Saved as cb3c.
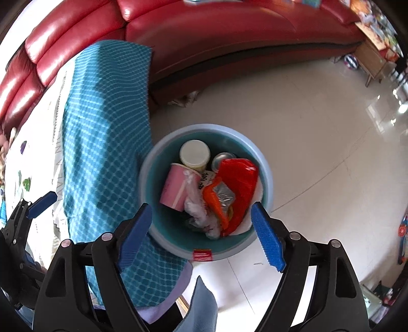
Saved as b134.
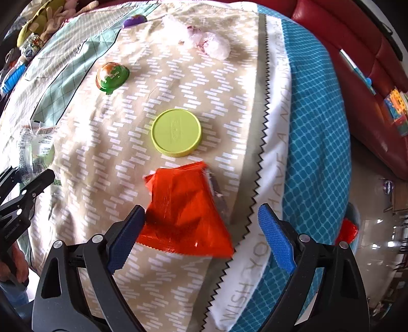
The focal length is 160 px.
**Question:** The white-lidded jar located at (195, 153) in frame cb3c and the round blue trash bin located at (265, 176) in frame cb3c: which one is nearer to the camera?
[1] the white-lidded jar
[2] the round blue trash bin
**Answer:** 2

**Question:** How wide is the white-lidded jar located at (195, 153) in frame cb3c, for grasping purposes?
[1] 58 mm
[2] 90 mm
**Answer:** 1

